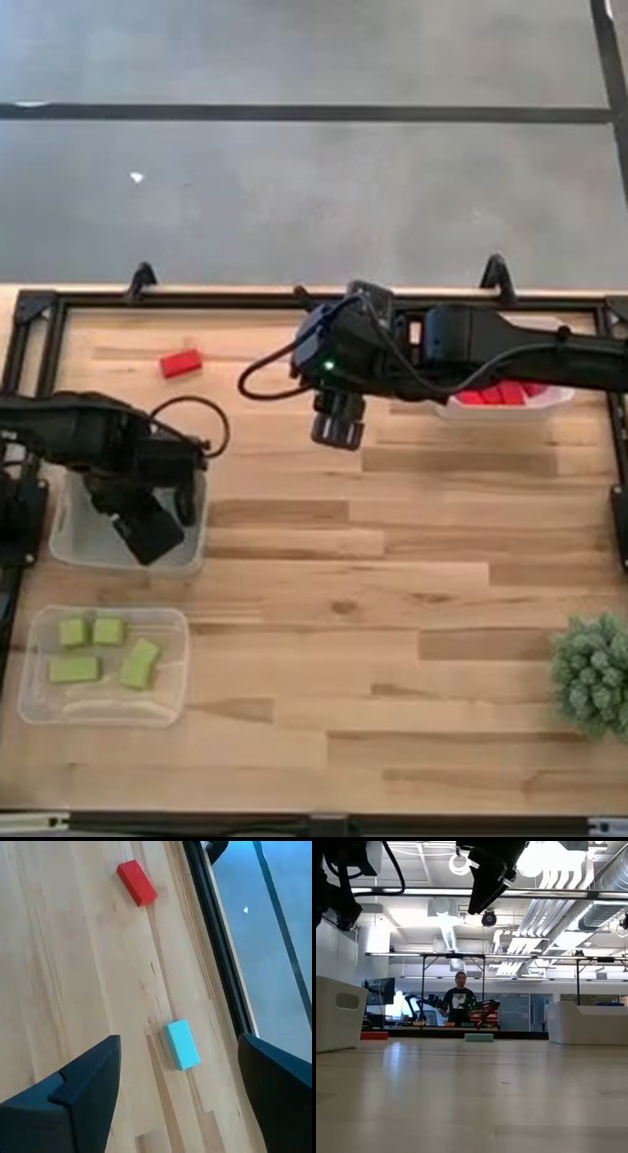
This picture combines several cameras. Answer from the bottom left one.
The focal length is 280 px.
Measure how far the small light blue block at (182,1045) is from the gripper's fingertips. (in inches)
10.2
